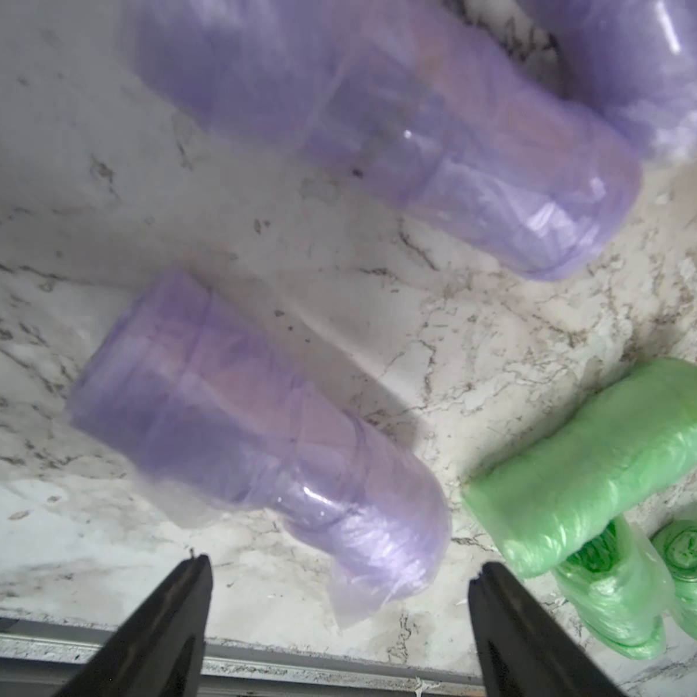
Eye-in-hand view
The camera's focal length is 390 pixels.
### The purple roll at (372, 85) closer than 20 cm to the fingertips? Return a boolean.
true

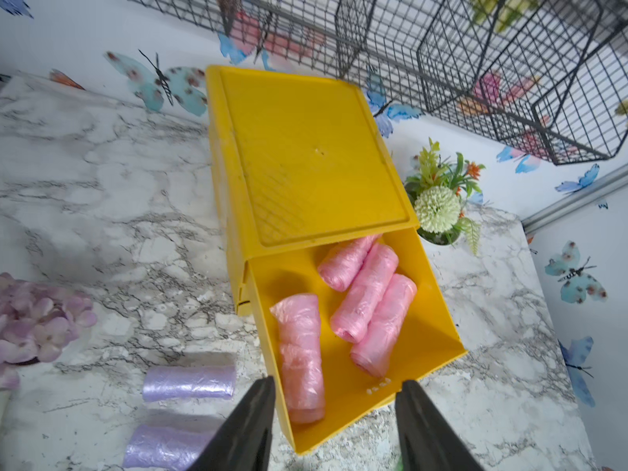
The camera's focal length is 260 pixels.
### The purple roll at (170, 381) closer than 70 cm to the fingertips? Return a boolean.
true

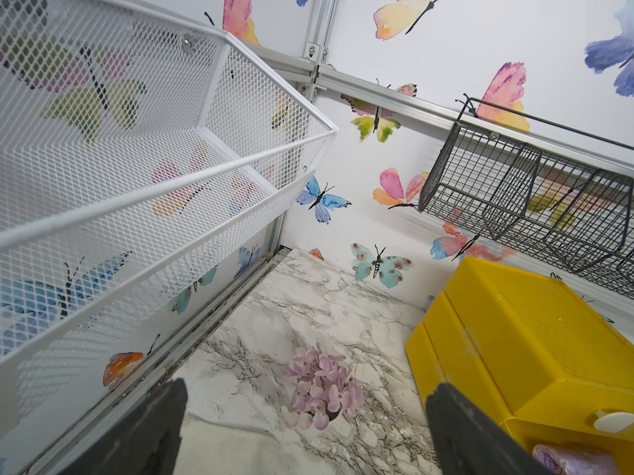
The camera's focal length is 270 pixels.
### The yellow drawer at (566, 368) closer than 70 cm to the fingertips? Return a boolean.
true

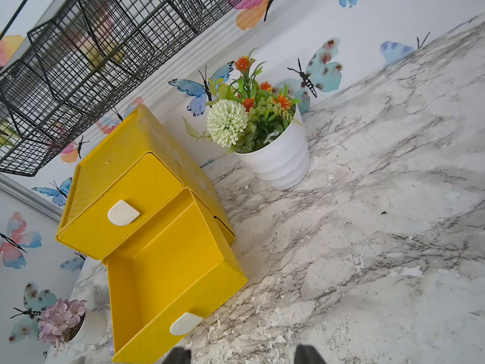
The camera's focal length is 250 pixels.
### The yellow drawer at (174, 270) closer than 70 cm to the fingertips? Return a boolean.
true

